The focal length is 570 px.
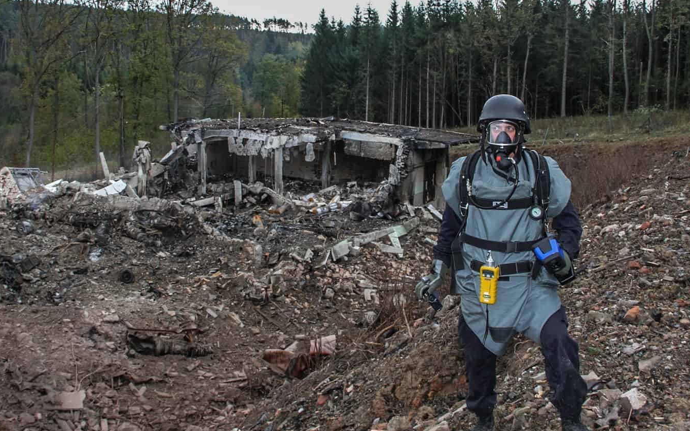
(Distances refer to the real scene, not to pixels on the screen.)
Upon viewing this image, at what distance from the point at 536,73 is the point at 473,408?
36.2 metres

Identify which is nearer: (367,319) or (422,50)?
(367,319)

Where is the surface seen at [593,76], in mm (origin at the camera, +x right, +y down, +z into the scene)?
(15809, -8854, 35696)

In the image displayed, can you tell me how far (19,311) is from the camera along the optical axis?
23.2ft

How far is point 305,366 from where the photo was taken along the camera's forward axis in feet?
21.2

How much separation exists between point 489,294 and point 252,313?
594cm

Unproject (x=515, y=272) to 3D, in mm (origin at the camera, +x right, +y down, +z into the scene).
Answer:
(854, 283, 2849)

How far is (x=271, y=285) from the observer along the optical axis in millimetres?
9019

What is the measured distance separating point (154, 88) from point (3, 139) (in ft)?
38.9

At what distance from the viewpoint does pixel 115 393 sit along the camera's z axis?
18.8ft

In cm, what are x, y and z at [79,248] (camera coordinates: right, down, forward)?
(-454, 56, 986)

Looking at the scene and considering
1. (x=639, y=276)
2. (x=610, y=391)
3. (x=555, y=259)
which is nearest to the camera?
(x=555, y=259)

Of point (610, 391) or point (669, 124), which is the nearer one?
point (610, 391)

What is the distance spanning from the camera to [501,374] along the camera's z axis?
4.05 meters

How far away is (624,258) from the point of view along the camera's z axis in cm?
571

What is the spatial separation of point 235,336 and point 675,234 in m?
5.40

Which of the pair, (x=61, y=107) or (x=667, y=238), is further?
(x=61, y=107)

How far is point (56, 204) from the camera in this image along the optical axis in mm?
12266

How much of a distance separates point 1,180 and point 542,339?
15.9m

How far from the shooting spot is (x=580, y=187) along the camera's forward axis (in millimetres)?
11697

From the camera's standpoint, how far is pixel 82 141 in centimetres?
2916

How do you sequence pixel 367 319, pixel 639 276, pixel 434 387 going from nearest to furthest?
pixel 434 387
pixel 639 276
pixel 367 319

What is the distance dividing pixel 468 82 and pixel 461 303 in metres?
35.0
